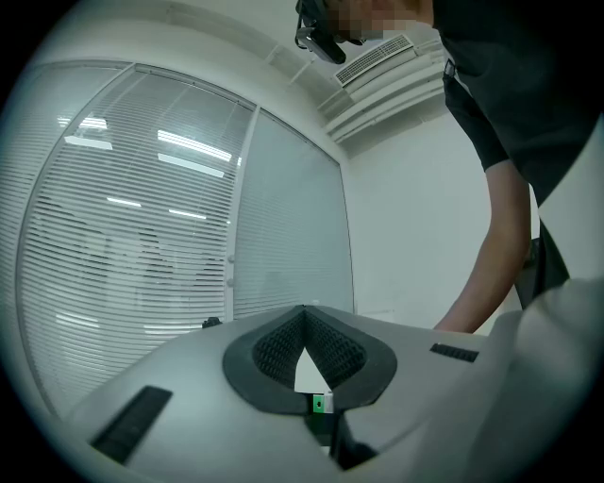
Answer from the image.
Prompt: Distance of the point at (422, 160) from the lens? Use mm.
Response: 1131 millimeters

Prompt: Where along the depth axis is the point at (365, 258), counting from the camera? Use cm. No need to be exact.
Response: 141 centimeters

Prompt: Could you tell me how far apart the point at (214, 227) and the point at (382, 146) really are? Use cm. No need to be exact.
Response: 202 centimeters

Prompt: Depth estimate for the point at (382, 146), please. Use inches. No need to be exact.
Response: 58 inches

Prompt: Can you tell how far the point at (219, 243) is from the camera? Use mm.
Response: 610 millimeters

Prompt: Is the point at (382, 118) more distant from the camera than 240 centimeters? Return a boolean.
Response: false

